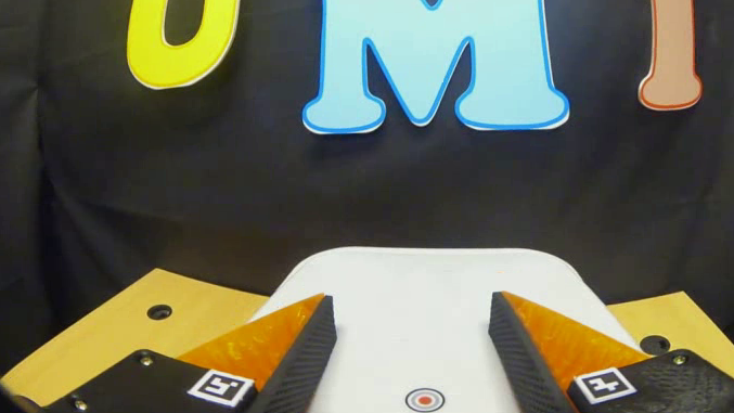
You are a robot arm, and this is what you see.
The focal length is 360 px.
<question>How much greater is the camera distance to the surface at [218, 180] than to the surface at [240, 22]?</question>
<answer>11.5 centimeters</answer>
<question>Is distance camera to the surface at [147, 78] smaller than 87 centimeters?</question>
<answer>yep</answer>
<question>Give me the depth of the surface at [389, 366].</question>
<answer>14.5 centimeters</answer>
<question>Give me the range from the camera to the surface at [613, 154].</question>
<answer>39.1 centimeters</answer>
